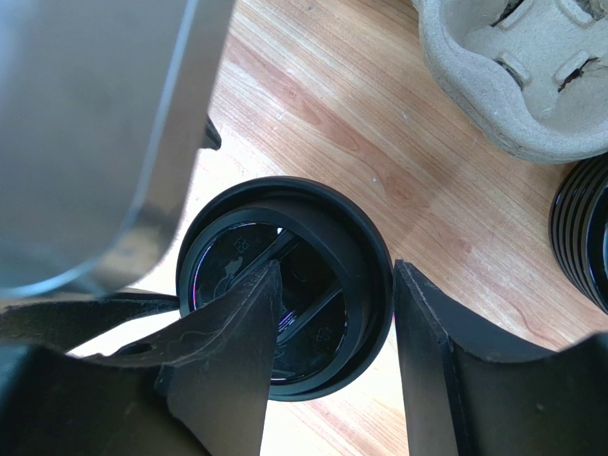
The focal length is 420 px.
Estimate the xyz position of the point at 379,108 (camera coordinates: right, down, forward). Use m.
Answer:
(0.044, -0.069, 0.236)

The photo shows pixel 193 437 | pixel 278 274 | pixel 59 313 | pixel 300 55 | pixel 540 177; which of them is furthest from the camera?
pixel 300 55

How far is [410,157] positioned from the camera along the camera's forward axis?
23.4 centimetres

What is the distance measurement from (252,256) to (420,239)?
119 millimetres

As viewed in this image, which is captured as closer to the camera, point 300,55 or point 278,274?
point 278,274

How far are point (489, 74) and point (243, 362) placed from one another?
0.475 ft

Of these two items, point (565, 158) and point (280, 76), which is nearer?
point (565, 158)

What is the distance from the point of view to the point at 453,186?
0.753 feet

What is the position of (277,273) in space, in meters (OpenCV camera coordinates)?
(-0.009, 0.015, 0.139)

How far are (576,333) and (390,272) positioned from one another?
142 millimetres

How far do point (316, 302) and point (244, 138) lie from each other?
14.5cm

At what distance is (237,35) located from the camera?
10.04 inches

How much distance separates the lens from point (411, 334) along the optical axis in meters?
0.101

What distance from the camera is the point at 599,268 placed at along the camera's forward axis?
5.88 inches

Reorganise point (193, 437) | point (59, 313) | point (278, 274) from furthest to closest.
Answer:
1. point (278, 274)
2. point (59, 313)
3. point (193, 437)

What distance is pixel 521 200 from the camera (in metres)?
0.220

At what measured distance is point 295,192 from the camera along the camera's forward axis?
15.7 centimetres

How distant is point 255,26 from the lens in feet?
0.824

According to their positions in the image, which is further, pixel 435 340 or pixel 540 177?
pixel 540 177

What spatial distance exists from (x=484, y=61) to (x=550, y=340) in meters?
0.159

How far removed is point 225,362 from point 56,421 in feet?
0.137

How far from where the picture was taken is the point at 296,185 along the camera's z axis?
6.17 inches

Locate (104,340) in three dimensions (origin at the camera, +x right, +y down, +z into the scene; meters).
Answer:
(-0.139, 0.079, 0.301)
